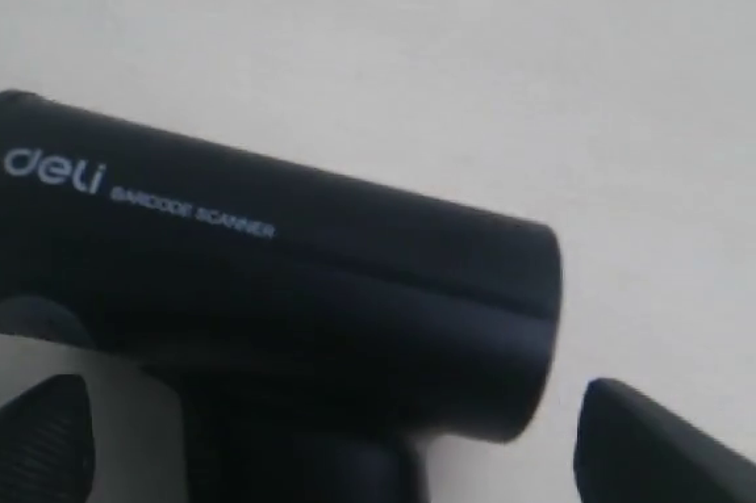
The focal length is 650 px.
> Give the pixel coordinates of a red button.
This image doesn't seem to have a red button in it.
